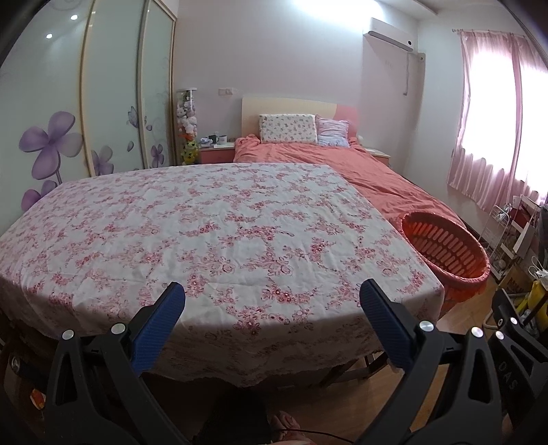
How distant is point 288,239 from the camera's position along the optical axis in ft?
1.089

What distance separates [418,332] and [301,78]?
2.819m

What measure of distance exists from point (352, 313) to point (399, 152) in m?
3.466

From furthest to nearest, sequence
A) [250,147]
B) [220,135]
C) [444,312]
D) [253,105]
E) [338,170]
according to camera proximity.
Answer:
1. [220,135]
2. [253,105]
3. [250,147]
4. [338,170]
5. [444,312]

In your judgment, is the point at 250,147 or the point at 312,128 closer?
the point at 250,147

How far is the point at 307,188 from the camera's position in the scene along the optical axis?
51.8cm

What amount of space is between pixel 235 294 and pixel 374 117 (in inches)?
123.77

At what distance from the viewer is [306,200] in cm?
45.8

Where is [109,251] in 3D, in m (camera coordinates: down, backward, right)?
(0.047, -0.270, -0.269)

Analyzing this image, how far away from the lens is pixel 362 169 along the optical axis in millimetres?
1662

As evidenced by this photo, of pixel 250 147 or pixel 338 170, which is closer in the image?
pixel 338 170

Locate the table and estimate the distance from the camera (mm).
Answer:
(206,232), 335 mm

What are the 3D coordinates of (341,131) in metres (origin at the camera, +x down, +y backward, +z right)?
(-1.151, -2.376, 0.851)

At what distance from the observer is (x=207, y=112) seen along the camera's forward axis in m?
2.258

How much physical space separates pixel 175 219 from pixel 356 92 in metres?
2.928

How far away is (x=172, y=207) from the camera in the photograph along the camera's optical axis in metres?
0.403

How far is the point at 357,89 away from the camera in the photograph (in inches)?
89.53

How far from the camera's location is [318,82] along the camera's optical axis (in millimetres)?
2207

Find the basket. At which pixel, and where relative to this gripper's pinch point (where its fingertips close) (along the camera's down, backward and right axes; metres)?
[445,249], offset (0.041, -0.323, 0.495)
